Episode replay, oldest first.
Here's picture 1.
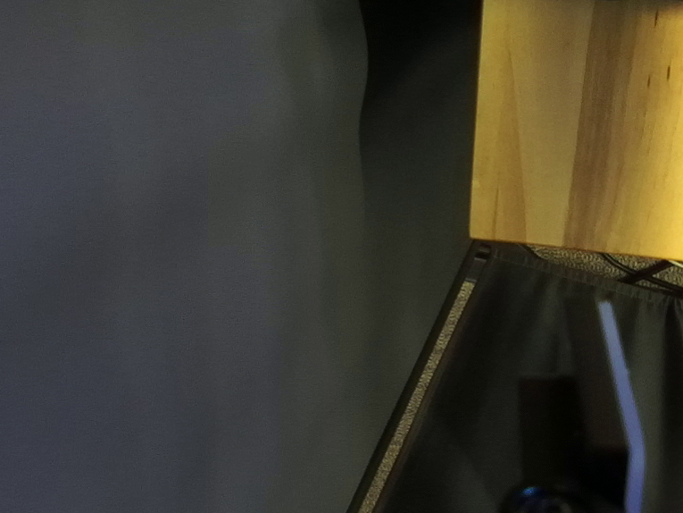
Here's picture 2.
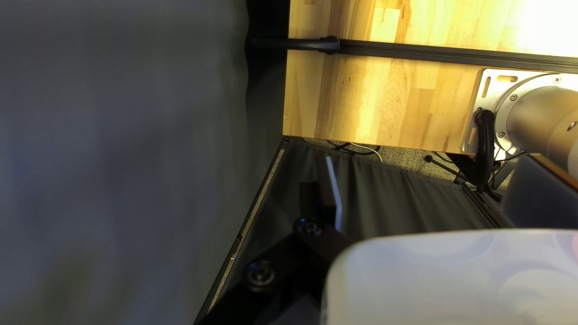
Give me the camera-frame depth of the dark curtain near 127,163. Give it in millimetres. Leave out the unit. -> 333
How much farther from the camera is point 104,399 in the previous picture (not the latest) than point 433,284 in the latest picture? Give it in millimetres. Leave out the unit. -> 346
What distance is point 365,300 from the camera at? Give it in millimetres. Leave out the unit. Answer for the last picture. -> 65
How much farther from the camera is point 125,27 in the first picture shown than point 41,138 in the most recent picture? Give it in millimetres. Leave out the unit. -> 161
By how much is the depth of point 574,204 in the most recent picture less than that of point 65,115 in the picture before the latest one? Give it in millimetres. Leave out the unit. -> 259
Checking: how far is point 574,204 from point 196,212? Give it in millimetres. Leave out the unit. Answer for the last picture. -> 470
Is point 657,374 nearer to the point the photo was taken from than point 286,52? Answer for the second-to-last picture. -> nope
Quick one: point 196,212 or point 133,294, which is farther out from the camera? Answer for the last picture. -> point 196,212
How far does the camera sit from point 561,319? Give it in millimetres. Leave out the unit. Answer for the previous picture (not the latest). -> 989
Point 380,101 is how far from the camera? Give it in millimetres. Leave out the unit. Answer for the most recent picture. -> 496
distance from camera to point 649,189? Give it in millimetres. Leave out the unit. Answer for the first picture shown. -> 499
